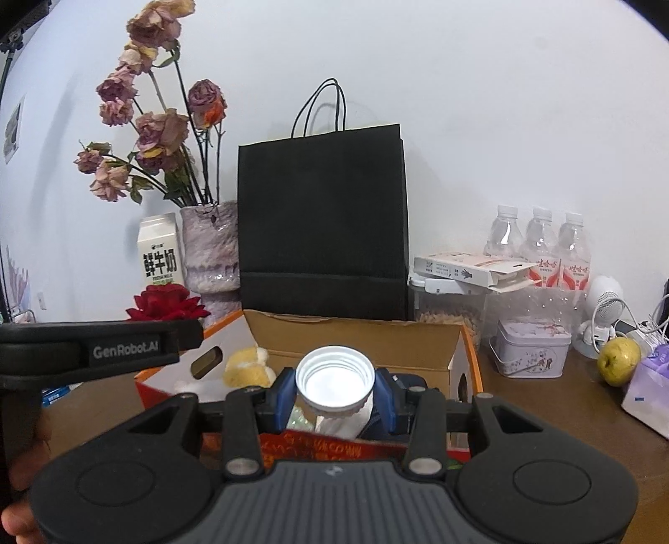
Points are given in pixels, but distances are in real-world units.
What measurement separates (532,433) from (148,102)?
2.879 feet

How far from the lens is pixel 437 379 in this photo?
0.39m

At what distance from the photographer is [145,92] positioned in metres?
0.54

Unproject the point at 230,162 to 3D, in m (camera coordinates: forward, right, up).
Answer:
(0.542, -0.206, 0.274)

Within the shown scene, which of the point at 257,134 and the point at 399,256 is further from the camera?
the point at 257,134

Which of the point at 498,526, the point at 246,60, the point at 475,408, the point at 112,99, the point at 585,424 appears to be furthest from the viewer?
the point at 246,60

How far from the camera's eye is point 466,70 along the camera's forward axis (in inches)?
14.77

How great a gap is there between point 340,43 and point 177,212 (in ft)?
1.61

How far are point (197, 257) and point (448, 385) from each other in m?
0.42

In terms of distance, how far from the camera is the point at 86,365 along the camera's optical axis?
78 mm

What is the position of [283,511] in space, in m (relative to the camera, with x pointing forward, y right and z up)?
(0.043, -0.009, -0.036)

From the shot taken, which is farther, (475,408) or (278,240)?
(278,240)

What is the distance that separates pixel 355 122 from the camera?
0.46 meters

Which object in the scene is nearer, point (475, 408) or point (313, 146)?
point (475, 408)

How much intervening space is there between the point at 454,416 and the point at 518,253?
428 mm

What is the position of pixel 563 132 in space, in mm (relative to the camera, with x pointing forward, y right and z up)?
(356, 380, 282)

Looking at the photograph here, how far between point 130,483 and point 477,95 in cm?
57.3

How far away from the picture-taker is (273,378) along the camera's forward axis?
0.32 m

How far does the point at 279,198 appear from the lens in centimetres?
42.4

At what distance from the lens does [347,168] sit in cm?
38.1

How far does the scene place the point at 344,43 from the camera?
1.355 ft

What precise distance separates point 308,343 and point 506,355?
282 mm

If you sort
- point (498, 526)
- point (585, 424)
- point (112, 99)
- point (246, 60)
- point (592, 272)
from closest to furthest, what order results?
point (498, 526), point (585, 424), point (112, 99), point (592, 272), point (246, 60)
